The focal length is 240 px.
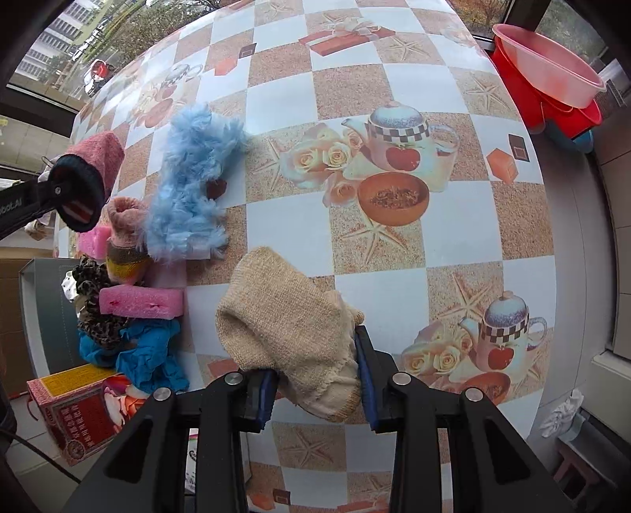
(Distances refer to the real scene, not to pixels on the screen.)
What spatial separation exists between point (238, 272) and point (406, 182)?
0.138 metres

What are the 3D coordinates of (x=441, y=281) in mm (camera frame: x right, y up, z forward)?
(89, -9, 158)

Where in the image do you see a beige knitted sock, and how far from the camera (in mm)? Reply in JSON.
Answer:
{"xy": [284, 328], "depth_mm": 80}

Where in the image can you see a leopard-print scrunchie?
[95,308]

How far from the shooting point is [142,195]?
0.693 feet

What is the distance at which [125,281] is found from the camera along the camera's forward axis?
17.6 centimetres

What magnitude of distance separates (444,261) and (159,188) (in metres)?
0.228

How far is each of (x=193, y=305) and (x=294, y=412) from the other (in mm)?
129

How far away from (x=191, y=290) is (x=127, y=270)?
6.8 cm

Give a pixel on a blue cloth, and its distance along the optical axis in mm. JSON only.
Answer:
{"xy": [152, 355], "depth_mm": 150}

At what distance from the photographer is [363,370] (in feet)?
0.285

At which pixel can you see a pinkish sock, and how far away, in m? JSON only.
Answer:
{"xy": [124, 233], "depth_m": 0.169}

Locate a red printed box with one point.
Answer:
(83, 410)

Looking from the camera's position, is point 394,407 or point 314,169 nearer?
point 394,407

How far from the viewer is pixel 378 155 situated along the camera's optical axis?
0.166 m

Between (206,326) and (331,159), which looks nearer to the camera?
(331,159)

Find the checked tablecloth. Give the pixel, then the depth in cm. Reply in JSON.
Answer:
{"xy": [394, 253], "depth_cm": 16.5}

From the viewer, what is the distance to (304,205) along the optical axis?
17.7cm

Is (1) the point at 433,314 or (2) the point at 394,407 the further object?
(1) the point at 433,314

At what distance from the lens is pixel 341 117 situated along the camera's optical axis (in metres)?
0.170

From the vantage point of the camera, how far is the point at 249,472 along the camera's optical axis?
18.7 centimetres

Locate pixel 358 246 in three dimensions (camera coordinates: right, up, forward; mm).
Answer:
(29, 16, 170)

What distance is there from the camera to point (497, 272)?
0.149 m
